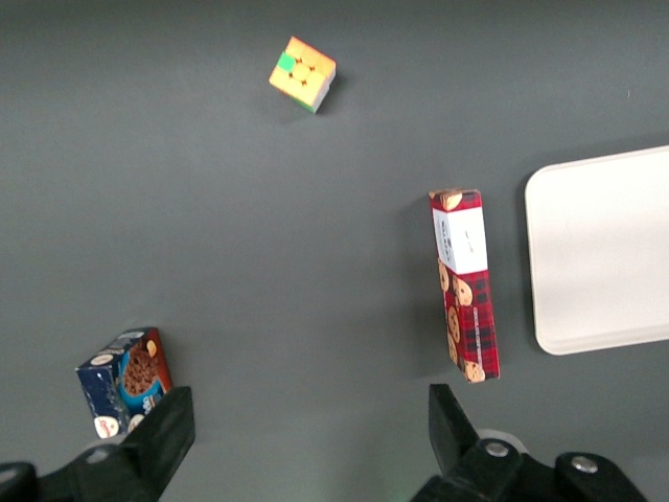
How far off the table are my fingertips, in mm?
401mm
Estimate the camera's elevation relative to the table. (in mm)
550mm
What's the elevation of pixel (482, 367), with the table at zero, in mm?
90mm
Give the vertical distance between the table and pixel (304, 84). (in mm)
49mm
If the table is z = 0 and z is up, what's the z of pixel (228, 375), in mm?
0mm
